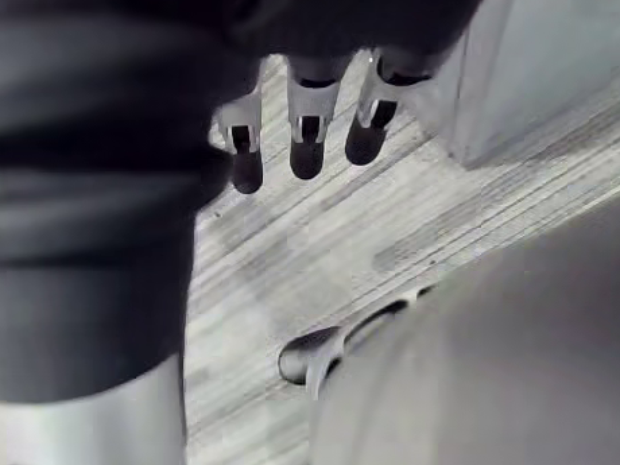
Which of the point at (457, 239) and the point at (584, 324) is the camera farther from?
The point at (457, 239)

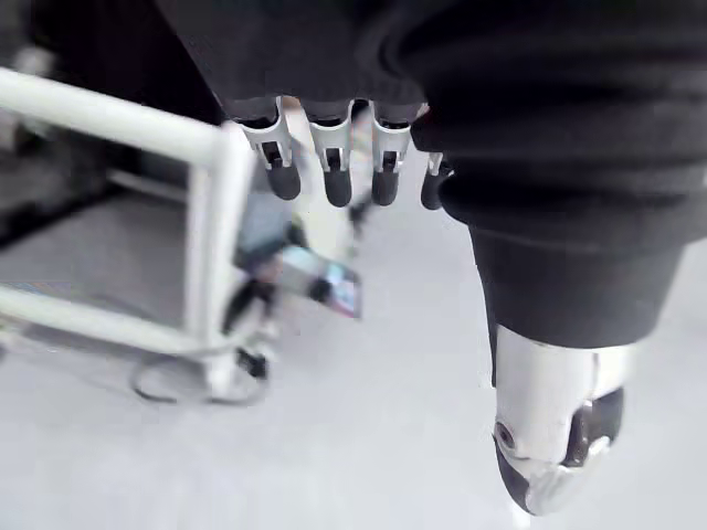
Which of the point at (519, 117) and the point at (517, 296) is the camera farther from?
The point at (517, 296)

